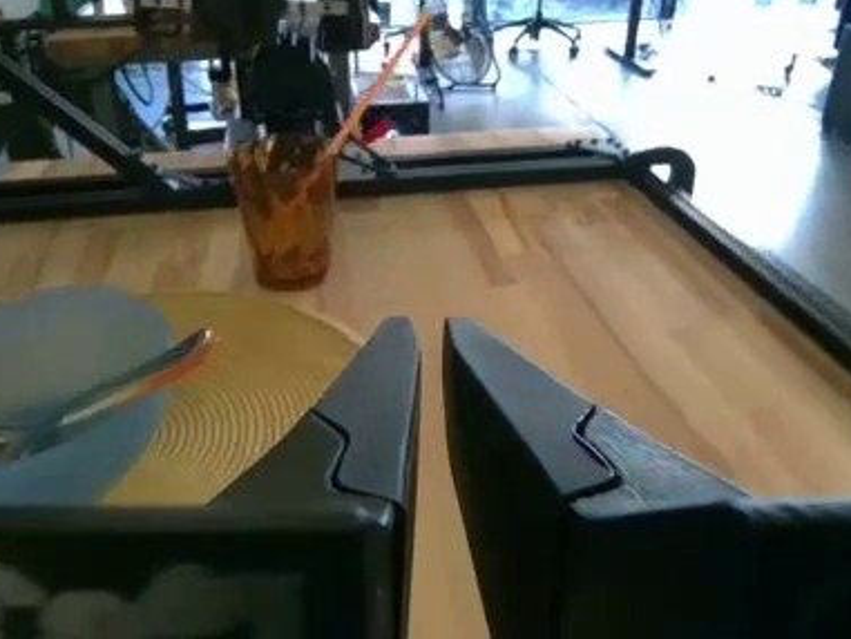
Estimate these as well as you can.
The Euclidean distance from the amber cup at <280, 166> to the pale blue bowl at <16, 351> measures 23.0 cm.
The longest side of the amber cup is approximately 12.9 cm.
The amber cup is approximately 7.5 cm in width.
Relative to the camera, the pale blue bowl sits at a depth of 46.4 cm.
The camera depth at the amber cup is 57.5 cm.
